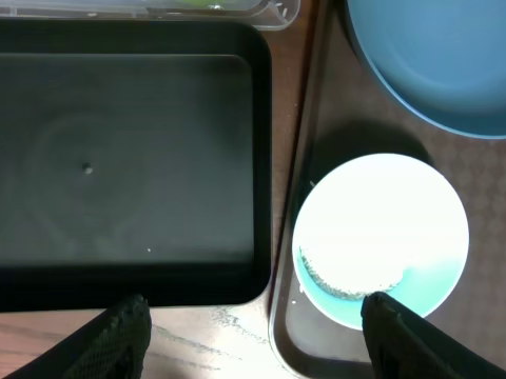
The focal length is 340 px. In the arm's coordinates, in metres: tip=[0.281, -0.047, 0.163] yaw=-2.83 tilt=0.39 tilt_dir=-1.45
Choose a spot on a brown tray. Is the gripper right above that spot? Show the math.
Brown tray: pixel (505, 312)
Going straight down, the gripper lands at: (234, 218)
Gap right in the image ≈ 0.231 m
Gap up in the image ≈ -0.082 m
Image right, in the arm's axes = (cos(yaw), sin(yaw)) = (cos(-2.83), sin(-2.83)) = (-0.952, -0.307)
Image up, in the arm's axes = (-sin(yaw), cos(yaw)) = (0.307, -0.952)
Move = gap right × image right + gap up × image up = 0.231 × (-0.952, -0.307) + (-0.082) × (0.307, -0.952) = (-0.245, 0.007) m
Goal = tip + move = (0.281, -0.047) + (-0.245, 0.007) = (0.036, -0.040) m
Distance to move = √((-0.245)² + 0.007²) = 0.245 m
Lined up (within 0.02 m)? 0.245 ≥ 0.02, so no
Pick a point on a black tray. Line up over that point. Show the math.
Black tray: pixel (93, 121)
Going straight down, the gripper lands at: (234, 218)
Gap right in the image ≈ -0.106 m
Gap up in the image ≈ 0.073 m
Image right, in the arm's axes = (cos(yaw), sin(yaw)) = (cos(-2.83), sin(-2.83)) = (-0.952, -0.307)
Image up, in the arm's axes = (-sin(yaw), cos(yaw)) = (0.307, -0.952)
Move = gap right × image right + gap up × image up = -0.106 × (-0.952, -0.307) + 0.073 × (0.307, -0.952) = (0.123, -0.037) m
Goal = tip + move = (0.281, -0.047) + (0.123, -0.037) = (0.404, -0.084) m
Distance to move = √(0.123² + (-0.037)²) = 0.128 m
Lined up already (within 0.02 m)? 0.128 ≥ 0.02, so no
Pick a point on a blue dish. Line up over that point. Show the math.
Blue dish: pixel (479, 61)
Going straight down, the gripper lands at: (234, 218)
Gap right in the image ≈ 0.189 m
Gap up in the image ≈ 0.124 m
Image right, in the arm's axes = (cos(yaw), sin(yaw)) = (cos(-2.83), sin(-2.83)) = (-0.952, -0.307)
Image up, in the arm's axes = (-sin(yaw), cos(yaw)) = (0.307, -0.952)
Move = gap right × image right + gap up × image up = 0.189 × (-0.952, -0.307) + 0.124 × (0.307, -0.952) = (-0.142, -0.176) m
Goal = tip + move = (0.281, -0.047) + (-0.142, -0.176) = (0.139, -0.223) m
Distance to move = √((-0.142)² + (-0.176)²) = 0.226 m
Lined up already (within 0.02 m)? 0.226 ≥ 0.02, so no
